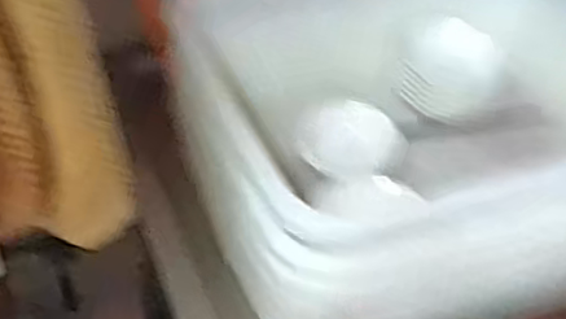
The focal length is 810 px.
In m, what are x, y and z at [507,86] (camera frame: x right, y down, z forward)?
(0.284, -0.093, 1.022)

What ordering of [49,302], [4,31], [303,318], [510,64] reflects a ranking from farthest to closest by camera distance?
[49,302] > [510,64] > [303,318] > [4,31]

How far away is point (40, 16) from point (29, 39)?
0.050 ft

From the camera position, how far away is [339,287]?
76.1cm

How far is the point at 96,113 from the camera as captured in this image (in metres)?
0.541

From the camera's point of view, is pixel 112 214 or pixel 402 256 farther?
pixel 402 256

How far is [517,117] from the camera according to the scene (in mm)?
999

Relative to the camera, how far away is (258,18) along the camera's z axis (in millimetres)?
1008

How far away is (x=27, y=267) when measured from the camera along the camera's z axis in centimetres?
132.9

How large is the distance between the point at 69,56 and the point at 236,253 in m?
0.357

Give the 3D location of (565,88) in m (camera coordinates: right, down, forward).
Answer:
(0.339, -0.085, 0.970)

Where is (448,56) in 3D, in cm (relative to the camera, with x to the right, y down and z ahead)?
(20.5, -12.7, 99.5)

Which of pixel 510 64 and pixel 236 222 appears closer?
pixel 236 222

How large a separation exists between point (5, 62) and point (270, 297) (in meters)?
0.394

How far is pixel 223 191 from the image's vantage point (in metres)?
0.819

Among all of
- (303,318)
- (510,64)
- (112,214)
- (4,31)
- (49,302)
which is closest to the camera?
(4,31)

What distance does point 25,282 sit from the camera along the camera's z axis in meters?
1.352

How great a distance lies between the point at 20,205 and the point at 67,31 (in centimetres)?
11.2

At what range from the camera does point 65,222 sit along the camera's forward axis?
1.793 feet

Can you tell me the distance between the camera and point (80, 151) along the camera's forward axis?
0.535 metres

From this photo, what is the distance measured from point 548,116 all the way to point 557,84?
0.040 metres

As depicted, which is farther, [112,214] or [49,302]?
[49,302]

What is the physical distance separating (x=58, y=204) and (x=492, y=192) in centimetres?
43.6
